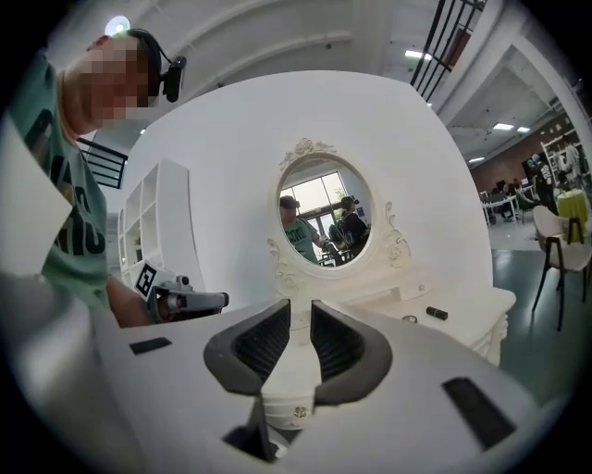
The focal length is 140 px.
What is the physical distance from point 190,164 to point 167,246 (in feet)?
2.26

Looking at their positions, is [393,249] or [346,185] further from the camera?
[346,185]

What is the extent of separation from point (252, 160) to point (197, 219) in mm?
549

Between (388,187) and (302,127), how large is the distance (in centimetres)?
57.9

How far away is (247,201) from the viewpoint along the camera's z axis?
0.74 metres

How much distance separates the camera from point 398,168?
0.58 metres

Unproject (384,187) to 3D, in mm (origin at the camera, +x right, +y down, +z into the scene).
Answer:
(413, -226, 590)

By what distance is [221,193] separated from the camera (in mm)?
791

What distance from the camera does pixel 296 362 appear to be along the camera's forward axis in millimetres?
337

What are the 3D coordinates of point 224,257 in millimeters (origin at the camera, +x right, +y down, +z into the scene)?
(-444, 139, 775)

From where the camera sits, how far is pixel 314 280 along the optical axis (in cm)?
64.0

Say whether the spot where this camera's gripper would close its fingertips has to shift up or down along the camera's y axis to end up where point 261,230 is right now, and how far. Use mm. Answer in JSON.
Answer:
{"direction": "up", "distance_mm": 73}

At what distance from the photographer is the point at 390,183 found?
58.5 cm

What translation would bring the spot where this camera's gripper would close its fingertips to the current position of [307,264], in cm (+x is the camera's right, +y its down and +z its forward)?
(5.1, 8.7, 54.1)

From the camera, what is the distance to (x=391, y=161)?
588 millimetres

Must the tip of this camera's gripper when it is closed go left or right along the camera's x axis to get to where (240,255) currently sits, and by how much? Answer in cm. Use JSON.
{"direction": "left", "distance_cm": 32.2}

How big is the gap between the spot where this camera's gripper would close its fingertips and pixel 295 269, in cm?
56.3

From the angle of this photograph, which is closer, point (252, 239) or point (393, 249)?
point (393, 249)

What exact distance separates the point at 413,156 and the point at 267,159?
811 millimetres

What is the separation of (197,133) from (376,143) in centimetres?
136.9

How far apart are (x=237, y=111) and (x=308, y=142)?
700mm

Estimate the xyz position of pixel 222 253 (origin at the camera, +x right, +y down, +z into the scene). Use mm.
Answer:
(-457, 112, 779)

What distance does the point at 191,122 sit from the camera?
3.051 ft

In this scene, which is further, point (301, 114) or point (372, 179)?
point (301, 114)

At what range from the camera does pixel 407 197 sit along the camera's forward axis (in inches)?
22.31
